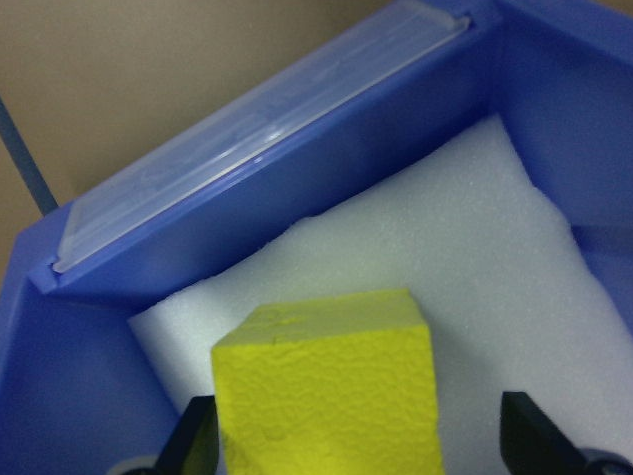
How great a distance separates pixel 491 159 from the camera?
0.175 meters

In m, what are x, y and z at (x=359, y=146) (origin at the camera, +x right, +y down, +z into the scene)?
(0.015, -0.032, 0.163)

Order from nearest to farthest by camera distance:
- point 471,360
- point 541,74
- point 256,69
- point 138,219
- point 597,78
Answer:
point 597,78 → point 541,74 → point 138,219 → point 471,360 → point 256,69

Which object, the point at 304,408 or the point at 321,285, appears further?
the point at 321,285

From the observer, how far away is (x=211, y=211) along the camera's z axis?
15.9cm

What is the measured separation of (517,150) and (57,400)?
0.599ft

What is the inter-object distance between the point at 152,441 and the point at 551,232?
0.169 meters

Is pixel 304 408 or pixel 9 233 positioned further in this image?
pixel 9 233

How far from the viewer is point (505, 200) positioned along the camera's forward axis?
0.175m

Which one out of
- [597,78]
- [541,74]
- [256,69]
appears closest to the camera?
[597,78]

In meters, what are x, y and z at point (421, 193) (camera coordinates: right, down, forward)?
(0.041, -0.017, 0.179)

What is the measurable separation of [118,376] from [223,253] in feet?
0.198

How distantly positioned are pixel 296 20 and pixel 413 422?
17.8cm

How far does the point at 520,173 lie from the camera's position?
174 millimetres

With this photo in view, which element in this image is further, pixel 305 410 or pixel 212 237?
pixel 212 237

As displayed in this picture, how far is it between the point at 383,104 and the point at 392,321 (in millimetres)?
69

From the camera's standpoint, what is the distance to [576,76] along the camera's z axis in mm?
121

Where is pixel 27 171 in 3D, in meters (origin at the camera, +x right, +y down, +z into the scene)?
(-0.145, -0.033, 0.233)

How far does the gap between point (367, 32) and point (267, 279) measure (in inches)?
3.94

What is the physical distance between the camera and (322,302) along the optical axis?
0.175 metres

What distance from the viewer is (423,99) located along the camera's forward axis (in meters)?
0.156

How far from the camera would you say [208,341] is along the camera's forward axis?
0.191 m

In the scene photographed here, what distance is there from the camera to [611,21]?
0.110 meters
